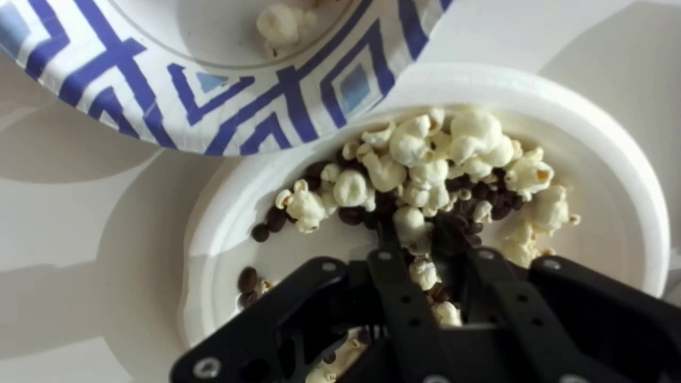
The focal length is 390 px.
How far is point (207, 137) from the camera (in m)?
0.12
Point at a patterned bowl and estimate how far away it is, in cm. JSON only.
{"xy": [292, 108], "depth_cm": 12.6}
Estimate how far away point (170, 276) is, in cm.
18.9
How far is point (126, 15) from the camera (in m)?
0.14
